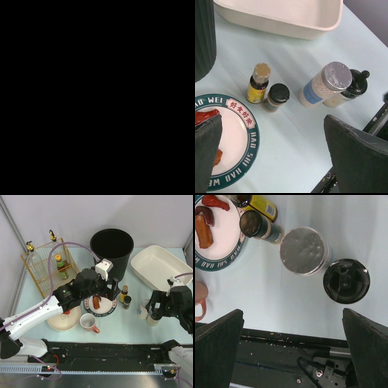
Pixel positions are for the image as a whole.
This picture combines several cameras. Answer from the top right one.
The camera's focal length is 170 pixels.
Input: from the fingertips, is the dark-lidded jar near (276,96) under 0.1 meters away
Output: No
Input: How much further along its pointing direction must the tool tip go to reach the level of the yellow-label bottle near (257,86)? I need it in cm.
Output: Estimated 14.4 centimeters.
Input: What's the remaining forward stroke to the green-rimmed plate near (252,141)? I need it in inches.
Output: Close to 3.6 inches.
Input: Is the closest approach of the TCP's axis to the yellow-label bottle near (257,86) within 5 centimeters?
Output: No
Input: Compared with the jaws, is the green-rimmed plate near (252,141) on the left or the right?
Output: My answer: left.
